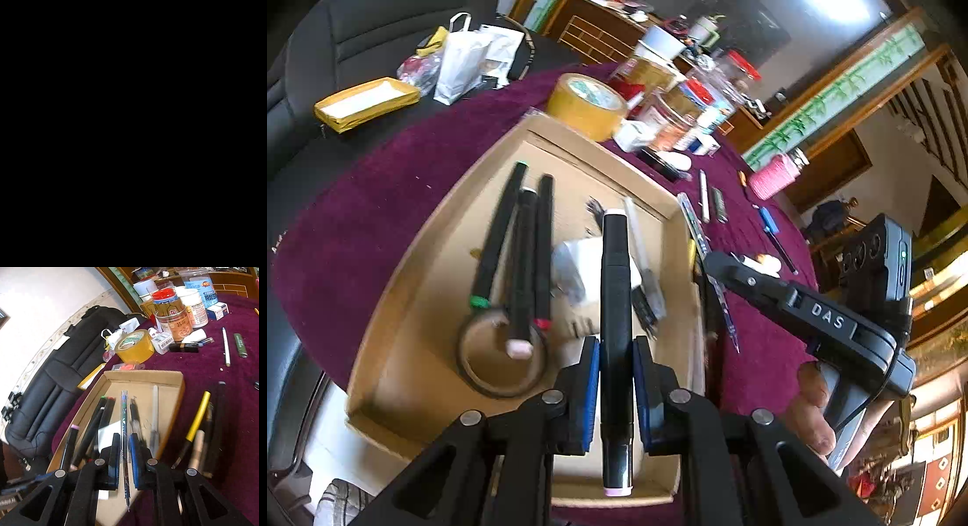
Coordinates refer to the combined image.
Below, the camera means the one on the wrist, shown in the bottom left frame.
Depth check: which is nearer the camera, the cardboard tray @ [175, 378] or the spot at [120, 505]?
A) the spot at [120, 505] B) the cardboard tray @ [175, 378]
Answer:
A
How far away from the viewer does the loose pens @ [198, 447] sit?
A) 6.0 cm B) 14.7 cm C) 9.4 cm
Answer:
B
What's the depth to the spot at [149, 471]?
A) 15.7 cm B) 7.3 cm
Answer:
B
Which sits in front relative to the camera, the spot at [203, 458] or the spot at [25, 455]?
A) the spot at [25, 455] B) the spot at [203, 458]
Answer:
B
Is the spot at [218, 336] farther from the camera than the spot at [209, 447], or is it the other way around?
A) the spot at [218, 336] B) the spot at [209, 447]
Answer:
A
